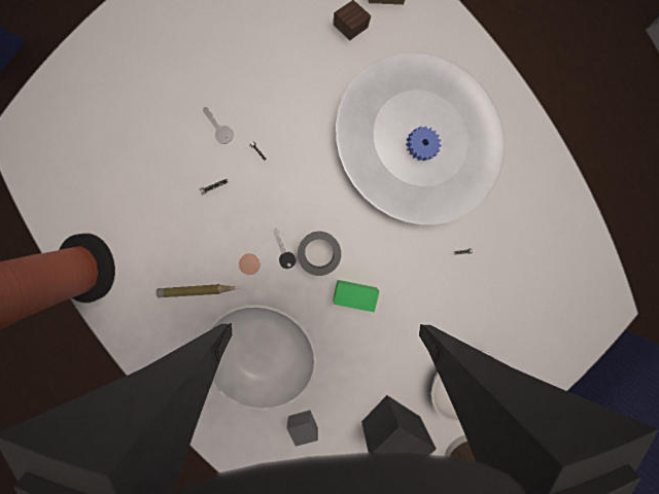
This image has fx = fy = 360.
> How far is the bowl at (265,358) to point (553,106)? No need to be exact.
Close to 135 centimetres.
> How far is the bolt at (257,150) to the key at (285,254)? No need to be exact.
Close to 12 centimetres.
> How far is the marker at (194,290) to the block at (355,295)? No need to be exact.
Close to 18 centimetres.
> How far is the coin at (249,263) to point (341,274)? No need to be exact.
Close to 10 centimetres.
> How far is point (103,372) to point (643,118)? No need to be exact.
Close to 256 centimetres.
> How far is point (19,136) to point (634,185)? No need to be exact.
Close to 196 centimetres.
